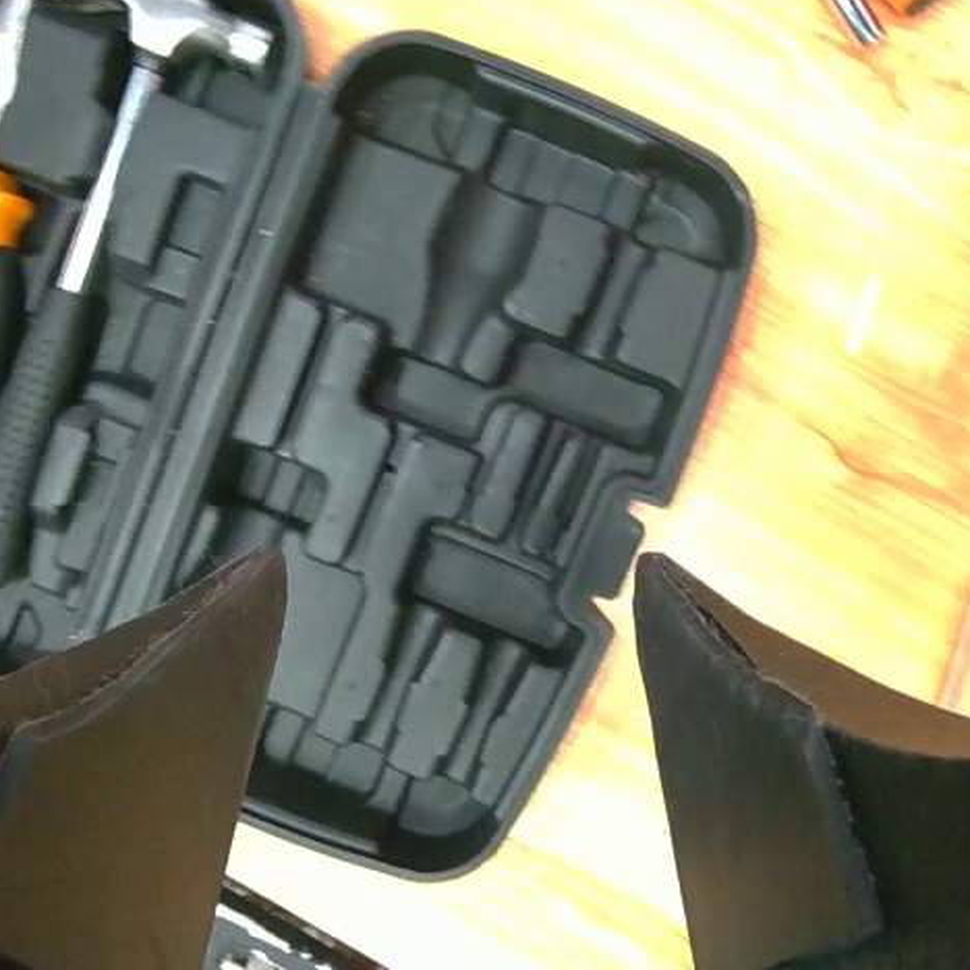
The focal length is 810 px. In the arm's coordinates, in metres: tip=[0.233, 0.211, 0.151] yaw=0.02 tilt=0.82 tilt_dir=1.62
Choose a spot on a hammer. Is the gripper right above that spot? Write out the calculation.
Hammer: pixel (173, 17)
Going straight down, the gripper lands at: (481, 510)
Offset right in the picture ≈ -0.098 m
Offset up in the picture ≈ 0.157 m
Picture right, in the arm's axes = (cos(yaw), sin(yaw)) = (cos(0.02), sin(0.02)) = (1.000, 0.020)
Picture up, in the arm's axes = (-sin(yaw), cos(yaw)) = (-0.020, 1.000)
Move = offset right × picture right + offset up × picture up = -0.098 × (1.000, 0.020) + 0.157 × (-0.020, 1.000) = (-0.101, 0.155) m
Target = tip + move = (0.233, 0.211) + (-0.101, 0.155) = (0.132, 0.366) m
Distance to move = √((-0.101)² + 0.155²) = 0.185 m
Lined up (within 0.02 m)? 0.185 ≥ 0.02, so no
